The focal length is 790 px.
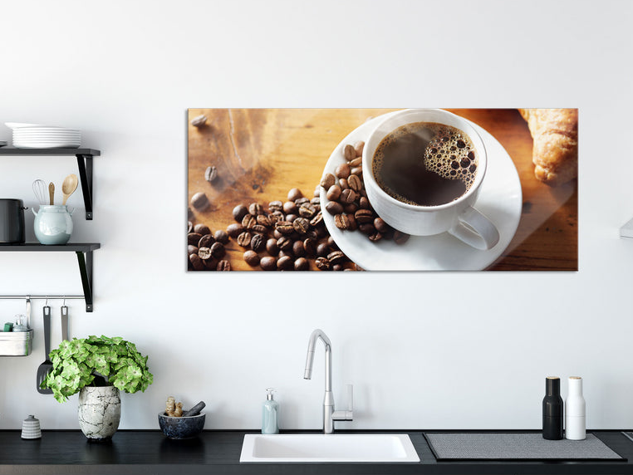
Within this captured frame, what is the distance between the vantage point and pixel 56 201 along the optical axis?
112 inches

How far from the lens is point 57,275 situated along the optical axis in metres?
2.84

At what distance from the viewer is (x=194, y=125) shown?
2.83 metres

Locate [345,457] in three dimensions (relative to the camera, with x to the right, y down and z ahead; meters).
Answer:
(0.10, 0.74, 2.65)

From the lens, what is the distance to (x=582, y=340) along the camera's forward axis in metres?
2.88

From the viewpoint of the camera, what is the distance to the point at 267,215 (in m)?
2.84

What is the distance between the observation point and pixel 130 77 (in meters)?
2.83

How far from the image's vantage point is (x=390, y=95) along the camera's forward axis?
2.85 metres

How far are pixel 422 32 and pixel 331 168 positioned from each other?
58 cm

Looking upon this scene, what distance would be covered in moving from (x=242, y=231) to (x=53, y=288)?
720mm

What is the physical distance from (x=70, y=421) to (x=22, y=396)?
20cm

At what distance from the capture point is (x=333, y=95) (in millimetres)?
2841

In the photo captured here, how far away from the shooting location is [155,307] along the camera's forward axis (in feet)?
9.35

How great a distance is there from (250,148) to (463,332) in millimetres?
1017

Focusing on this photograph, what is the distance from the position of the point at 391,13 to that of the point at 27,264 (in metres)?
1.59

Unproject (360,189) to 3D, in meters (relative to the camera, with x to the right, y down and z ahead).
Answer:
(0.16, -0.17, 2.84)

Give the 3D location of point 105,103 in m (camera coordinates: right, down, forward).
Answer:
(-0.75, -0.48, 2.83)

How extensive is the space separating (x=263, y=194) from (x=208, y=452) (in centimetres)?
91
